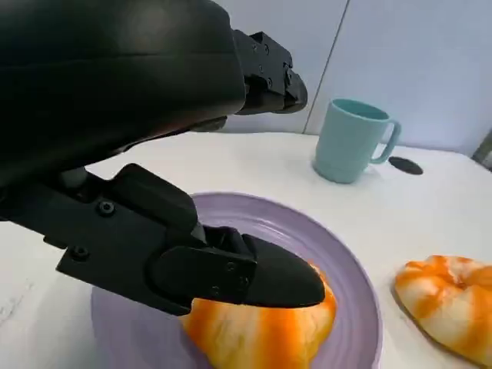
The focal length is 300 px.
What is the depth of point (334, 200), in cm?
37.5
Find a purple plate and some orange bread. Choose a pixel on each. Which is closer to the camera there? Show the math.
Purple plate: pixel (137, 336), depth ~ 18.4 cm
Orange bread: pixel (238, 336), depth ~ 16.4 cm
Depths: 16.4 < 18.4
Answer: orange bread
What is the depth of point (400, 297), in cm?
25.5
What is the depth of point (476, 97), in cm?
54.6
